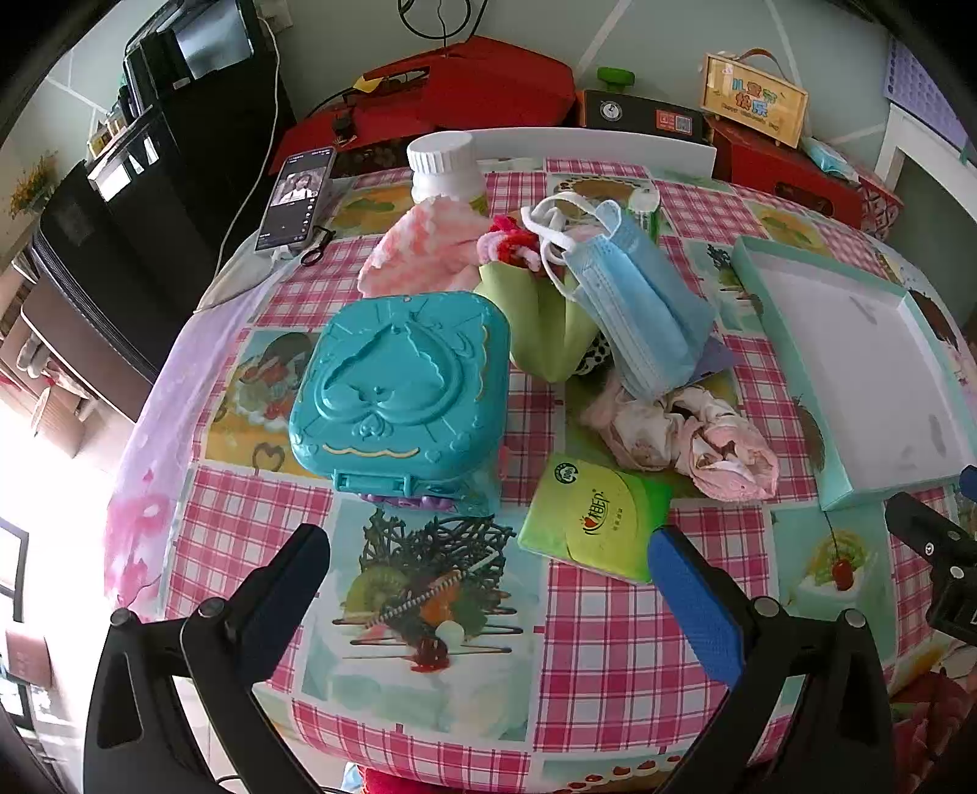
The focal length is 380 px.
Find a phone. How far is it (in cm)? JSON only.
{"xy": [290, 213], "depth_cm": 33.0}
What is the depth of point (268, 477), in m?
0.201
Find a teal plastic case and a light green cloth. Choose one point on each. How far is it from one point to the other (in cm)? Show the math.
Teal plastic case: pixel (398, 411), depth ~ 11.5 cm
Light green cloth: pixel (554, 331), depth ~ 17.9 cm
Gap across the image ~ 7.3 cm
Depth gap = 17.9 - 11.5 = 6.4 cm
Straight-line distance = sqrt(gap across the image**2 + depth gap**2) = sqrt(7.3**2 + 6.4**2) = 9.7 cm
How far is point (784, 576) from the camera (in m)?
0.138
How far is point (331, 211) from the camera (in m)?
0.359
